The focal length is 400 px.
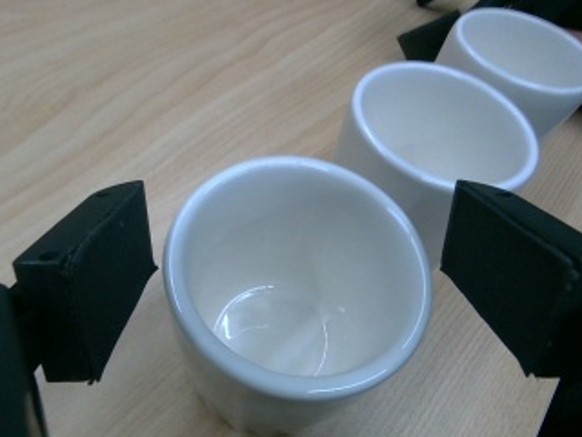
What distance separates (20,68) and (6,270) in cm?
13.1

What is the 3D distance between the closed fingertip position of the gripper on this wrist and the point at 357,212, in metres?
0.019

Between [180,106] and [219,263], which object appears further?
[180,106]

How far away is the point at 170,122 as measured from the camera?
0.209 metres

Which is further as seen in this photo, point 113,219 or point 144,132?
point 144,132

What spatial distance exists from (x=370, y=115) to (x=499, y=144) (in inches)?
1.83

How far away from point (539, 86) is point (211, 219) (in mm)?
137

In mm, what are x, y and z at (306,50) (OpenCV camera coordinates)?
(10, -114, 269)

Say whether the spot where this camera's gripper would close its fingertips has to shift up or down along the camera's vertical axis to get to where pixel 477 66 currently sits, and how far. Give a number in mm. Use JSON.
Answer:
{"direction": "up", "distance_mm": 56}

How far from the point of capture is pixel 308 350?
0.148m

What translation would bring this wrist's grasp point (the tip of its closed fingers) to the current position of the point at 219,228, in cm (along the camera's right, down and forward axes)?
(-2.1, 0.7, 0.4)

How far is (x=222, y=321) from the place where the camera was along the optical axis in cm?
14.7

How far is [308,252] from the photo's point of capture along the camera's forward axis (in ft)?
0.438

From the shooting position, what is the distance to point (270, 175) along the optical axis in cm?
10.9

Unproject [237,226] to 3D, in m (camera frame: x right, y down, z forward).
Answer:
(-0.016, 0.002, 0.119)

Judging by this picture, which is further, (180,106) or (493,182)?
(180,106)

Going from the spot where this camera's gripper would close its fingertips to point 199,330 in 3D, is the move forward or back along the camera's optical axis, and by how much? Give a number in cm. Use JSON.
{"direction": "back", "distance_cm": 2.9}

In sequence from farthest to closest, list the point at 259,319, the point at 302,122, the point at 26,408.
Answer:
the point at 302,122 > the point at 259,319 > the point at 26,408

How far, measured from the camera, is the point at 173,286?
8.3 cm

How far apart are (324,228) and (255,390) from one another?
0.188 ft

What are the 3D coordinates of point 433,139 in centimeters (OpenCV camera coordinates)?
(5.7, -3.2, 16.2)

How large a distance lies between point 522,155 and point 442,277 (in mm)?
67

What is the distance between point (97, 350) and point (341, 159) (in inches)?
3.78

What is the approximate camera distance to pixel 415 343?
0.282ft

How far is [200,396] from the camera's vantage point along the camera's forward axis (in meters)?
0.133

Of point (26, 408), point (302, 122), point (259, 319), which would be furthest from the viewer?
point (302, 122)

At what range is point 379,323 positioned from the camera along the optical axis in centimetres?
11.1
